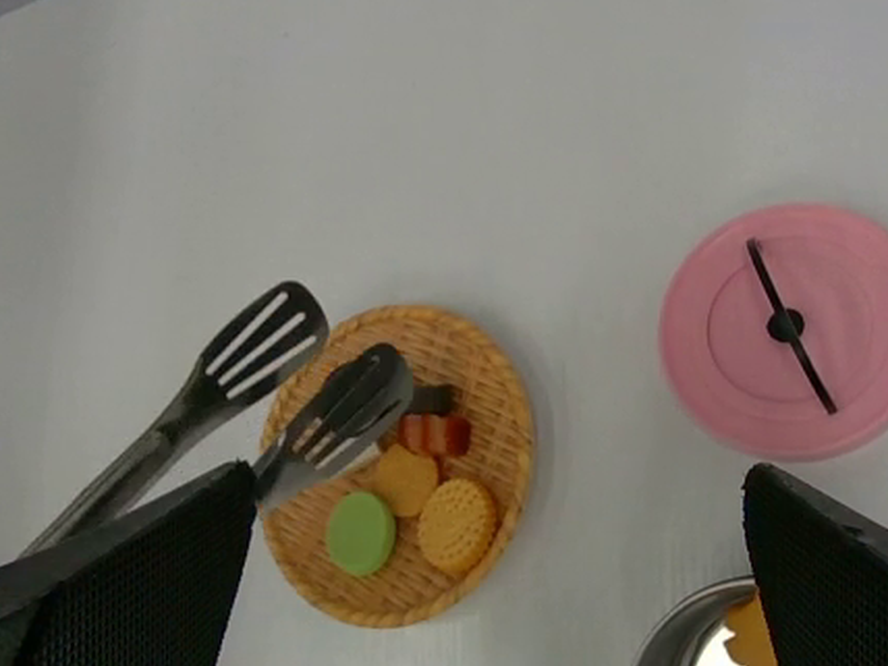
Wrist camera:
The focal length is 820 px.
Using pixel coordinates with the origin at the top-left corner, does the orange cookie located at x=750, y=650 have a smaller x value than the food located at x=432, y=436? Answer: no
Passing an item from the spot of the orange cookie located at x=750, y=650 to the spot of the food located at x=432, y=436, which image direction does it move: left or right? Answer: left
